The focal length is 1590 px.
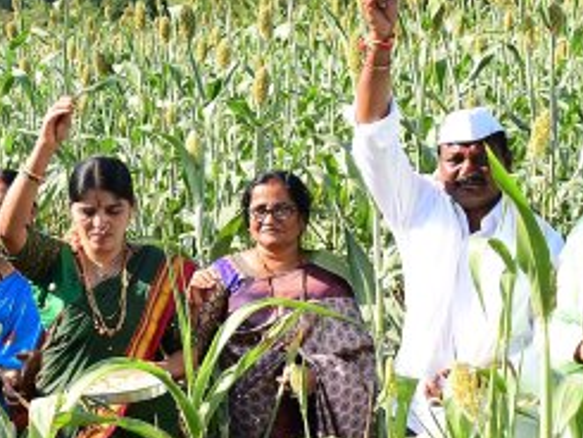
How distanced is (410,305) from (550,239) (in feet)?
1.22

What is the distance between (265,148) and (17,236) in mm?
1049

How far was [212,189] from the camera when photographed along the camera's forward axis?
437cm

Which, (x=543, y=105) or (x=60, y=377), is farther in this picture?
(x=543, y=105)

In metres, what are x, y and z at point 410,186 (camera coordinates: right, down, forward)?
(0.22, -0.06, 3.11)

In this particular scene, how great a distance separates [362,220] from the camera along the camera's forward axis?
4109mm

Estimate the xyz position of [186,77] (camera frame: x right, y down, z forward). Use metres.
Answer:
(-0.33, -0.45, 5.11)

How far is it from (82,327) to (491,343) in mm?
823

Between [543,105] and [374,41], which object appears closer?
[374,41]

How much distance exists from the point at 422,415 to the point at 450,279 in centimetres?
26

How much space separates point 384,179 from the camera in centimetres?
305

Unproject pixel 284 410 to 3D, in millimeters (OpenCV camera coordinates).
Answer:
(-15, 396, 3312)

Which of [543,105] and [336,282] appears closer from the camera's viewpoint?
[336,282]

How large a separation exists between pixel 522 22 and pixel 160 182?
107cm

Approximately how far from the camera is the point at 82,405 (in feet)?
8.30

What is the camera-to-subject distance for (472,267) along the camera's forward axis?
209cm

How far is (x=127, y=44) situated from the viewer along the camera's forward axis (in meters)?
6.49

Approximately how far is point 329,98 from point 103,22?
275 cm

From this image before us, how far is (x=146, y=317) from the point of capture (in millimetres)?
3212

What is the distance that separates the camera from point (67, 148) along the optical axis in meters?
4.59

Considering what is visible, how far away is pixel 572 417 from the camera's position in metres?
2.10
